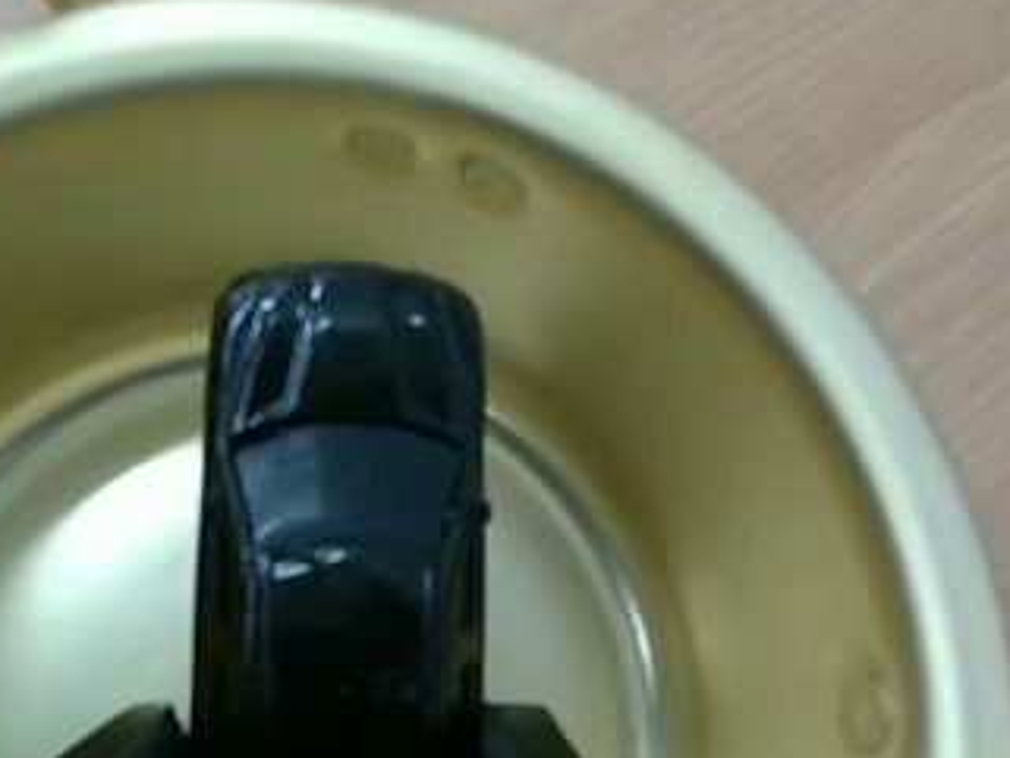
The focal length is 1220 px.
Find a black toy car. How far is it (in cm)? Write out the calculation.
Location: (341, 555)
Opposite edges: (196, 618), (482, 628)
Size in pixels = √((482 − 196)² + (628 − 618)²) = 286 px
True size ≈ 2.6 cm
Depth = focal length × true size ÷ size in pixels = 1220 × 2.6 ÷ 286 = 11.1 cm
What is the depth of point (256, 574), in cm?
10.8
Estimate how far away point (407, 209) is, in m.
0.16
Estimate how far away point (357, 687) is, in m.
0.11
